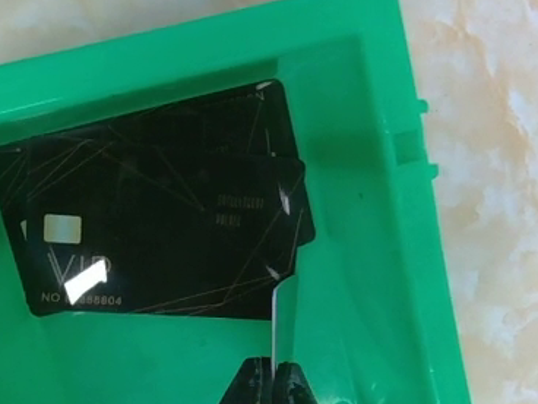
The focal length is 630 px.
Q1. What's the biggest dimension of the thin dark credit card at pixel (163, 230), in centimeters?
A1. It comes to about 9.0 centimetres.

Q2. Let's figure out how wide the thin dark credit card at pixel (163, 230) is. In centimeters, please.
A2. Approximately 5.2 centimetres.

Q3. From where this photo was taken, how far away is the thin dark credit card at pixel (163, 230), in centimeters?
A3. Roughly 19.4 centimetres.

